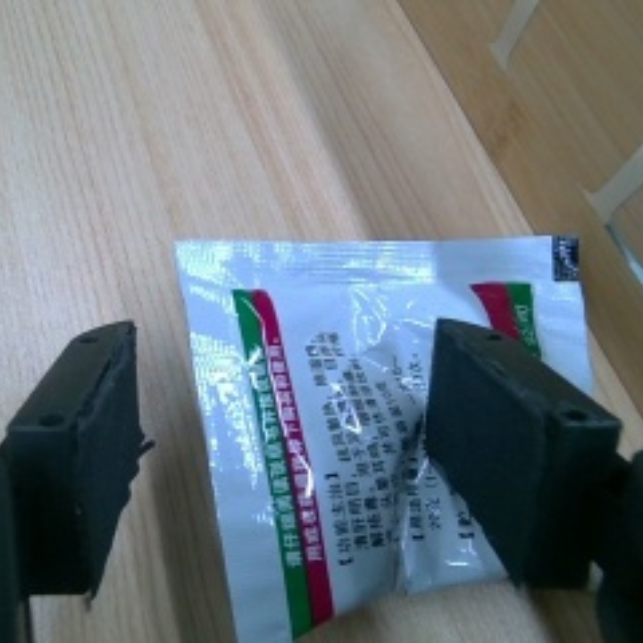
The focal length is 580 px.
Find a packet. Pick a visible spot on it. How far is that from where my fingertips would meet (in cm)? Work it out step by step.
Where the fingertips would meet: pixel (283, 355), depth ~ 11.2 cm
Packet: pixel (346, 523), depth ~ 9.0 cm
Ahead = object depth - fingertip depth = 9.0 - 11.2 = -2.2 cm
Right of the fingertips ~ 0.8 cm
Down from the fingertips ~ 2.5 cm
Total distance = sqrt(ahead**2 + right**2 + down**2) = sqrt((-2.2)**2 + 0.8**2 + 2.5**2) = 3.4 cm
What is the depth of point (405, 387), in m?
0.10
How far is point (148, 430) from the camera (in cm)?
11.8
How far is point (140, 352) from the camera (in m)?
0.12
